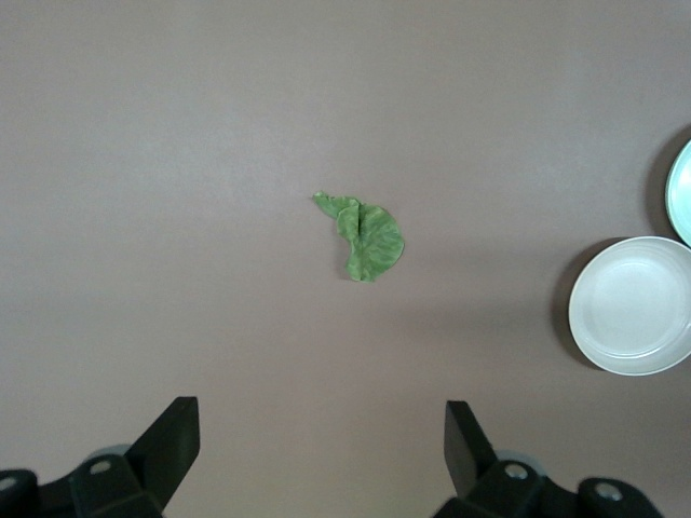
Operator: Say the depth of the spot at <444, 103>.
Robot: The camera is 56.4 cm from the spot at <444, 103>.
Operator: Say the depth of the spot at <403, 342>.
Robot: The camera is 61.6 cm from the spot at <403, 342>.
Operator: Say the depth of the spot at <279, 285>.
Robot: The camera is 60.7 cm from the spot at <279, 285>.
